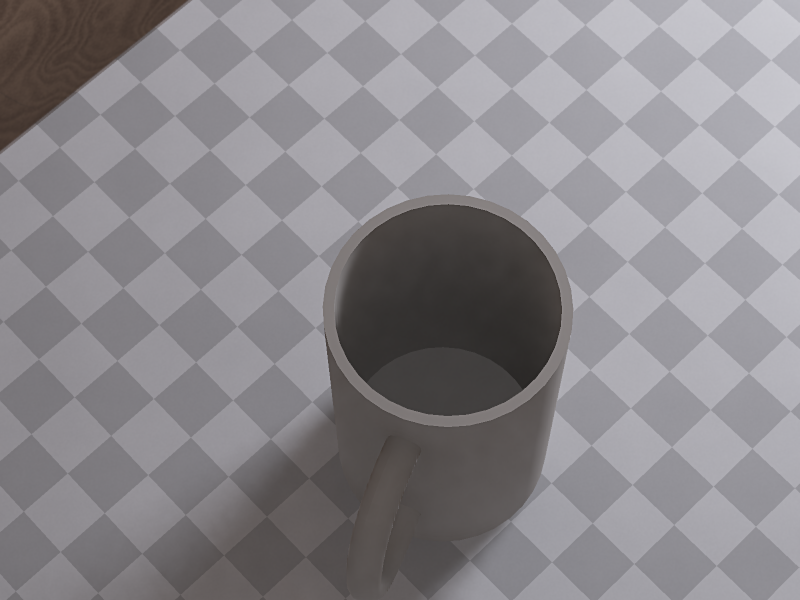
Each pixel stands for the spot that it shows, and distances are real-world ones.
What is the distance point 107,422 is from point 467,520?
0.123 meters

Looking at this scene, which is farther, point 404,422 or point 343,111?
point 343,111

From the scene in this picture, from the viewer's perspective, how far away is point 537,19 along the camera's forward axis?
0.680m

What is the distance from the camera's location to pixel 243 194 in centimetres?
65.6

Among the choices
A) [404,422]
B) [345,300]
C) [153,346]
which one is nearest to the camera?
[404,422]

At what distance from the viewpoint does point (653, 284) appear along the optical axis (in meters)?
0.642

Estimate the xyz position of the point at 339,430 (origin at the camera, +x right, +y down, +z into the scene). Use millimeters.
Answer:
(-18, 39, 576)

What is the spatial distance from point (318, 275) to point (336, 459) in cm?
6.4

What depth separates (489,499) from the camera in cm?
57.7

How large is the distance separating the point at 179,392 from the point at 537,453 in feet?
0.414

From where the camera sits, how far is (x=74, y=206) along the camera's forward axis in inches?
25.76

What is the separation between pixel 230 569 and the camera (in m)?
0.607

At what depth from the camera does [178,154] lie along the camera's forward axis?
2.170ft

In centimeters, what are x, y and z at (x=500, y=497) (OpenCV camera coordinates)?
(3.0, 5.9, 58.1)

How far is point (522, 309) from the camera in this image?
1.875 feet

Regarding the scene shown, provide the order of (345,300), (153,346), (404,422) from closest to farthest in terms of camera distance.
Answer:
(404,422)
(345,300)
(153,346)

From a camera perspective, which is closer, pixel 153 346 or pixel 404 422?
pixel 404 422

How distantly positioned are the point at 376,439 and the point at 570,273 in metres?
0.135

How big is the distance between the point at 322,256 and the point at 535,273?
0.125 meters

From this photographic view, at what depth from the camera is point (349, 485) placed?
616mm

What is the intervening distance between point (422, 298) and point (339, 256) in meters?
0.071

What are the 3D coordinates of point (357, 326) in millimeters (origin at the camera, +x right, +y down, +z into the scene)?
(-13, 8, 574)
